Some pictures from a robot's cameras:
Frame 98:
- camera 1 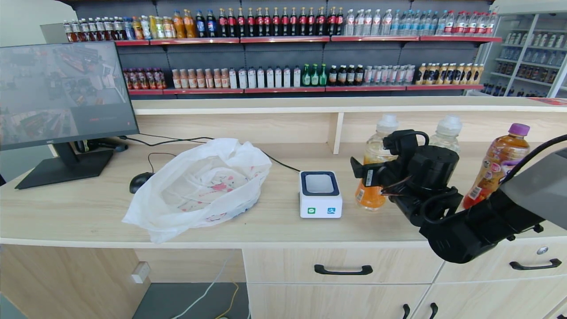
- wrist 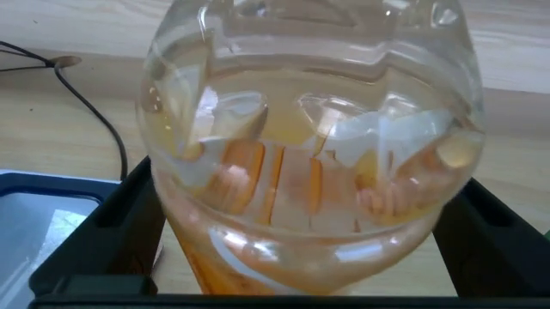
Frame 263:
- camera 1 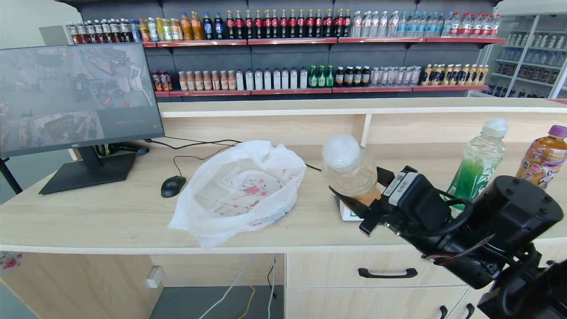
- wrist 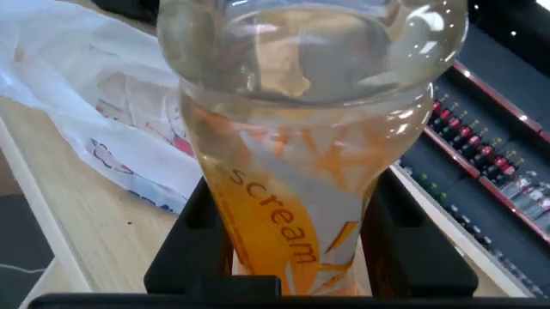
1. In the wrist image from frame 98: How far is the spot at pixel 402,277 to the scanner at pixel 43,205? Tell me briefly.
The distance is about 23.8 cm.
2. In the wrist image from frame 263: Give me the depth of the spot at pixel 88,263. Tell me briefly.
The camera is 22.1 cm from the spot at pixel 88,263.
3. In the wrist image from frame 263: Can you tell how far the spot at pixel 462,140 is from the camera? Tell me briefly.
162.4 cm.
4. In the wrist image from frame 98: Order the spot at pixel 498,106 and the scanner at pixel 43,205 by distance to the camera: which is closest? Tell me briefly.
Closer: the scanner at pixel 43,205
